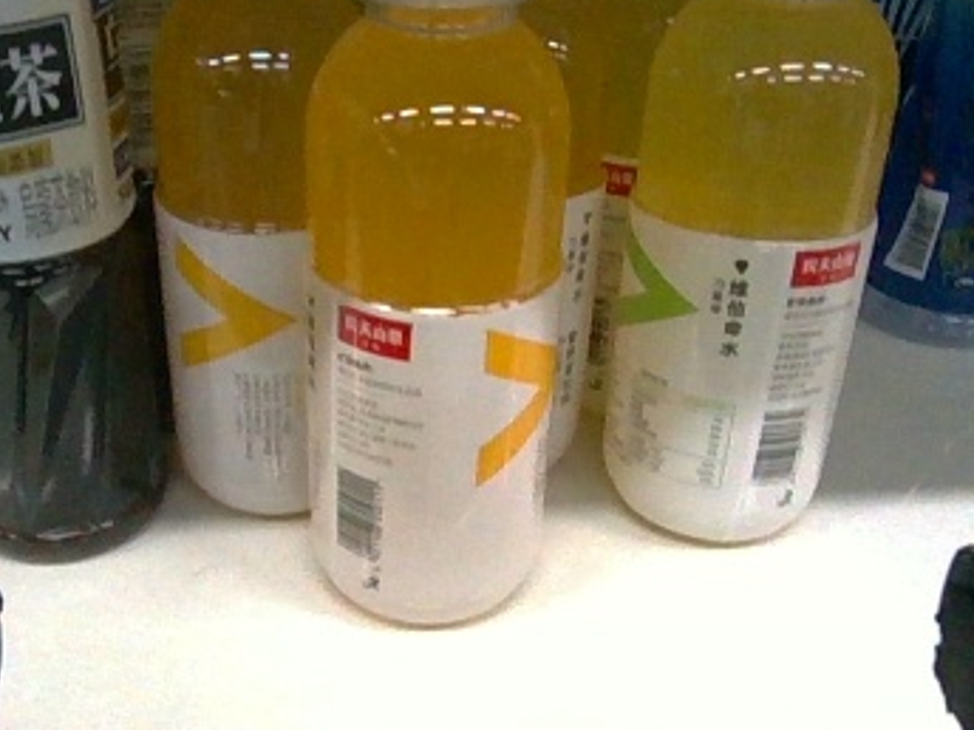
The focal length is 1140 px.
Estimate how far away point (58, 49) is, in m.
0.27
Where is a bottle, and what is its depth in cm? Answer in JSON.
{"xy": [771, 86], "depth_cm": 27.7}
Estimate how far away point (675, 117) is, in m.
0.29
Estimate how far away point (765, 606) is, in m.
0.32
